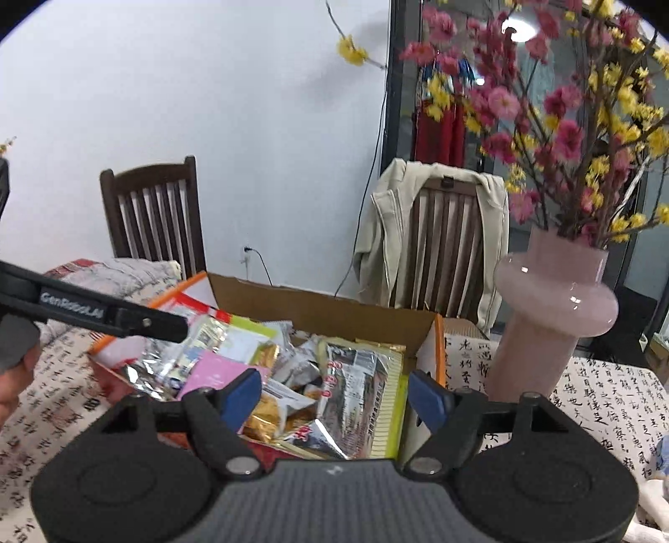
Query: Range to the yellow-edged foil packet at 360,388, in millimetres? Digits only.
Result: 279
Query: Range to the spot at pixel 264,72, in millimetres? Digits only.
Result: 1236
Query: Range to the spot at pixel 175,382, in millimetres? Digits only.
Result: 265
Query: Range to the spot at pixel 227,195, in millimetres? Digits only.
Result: 1285
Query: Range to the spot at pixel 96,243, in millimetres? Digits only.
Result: 707
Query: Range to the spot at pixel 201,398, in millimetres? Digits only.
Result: 83
